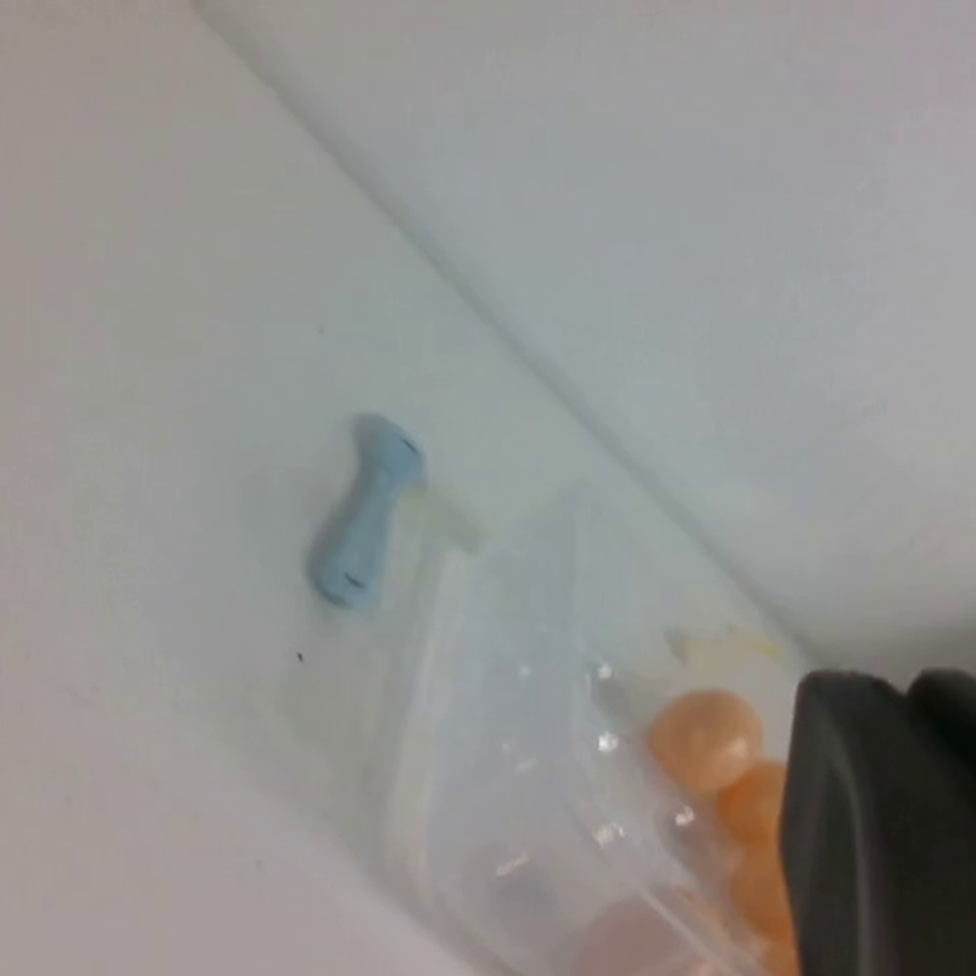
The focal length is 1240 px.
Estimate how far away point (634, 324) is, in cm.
78.4
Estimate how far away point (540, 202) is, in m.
0.75
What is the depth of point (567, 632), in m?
0.56
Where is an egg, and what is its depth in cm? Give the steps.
Position in the image: (706, 740)
Opposite edges: (669, 773), (746, 703)
Size in the image = √((746 − 669)² + (773 − 703)²) = 104 px
True size ≈ 4.4 cm
Depth = focal length × true size ÷ size in the image = 1240 × 4.4 ÷ 104 = 52.5 cm
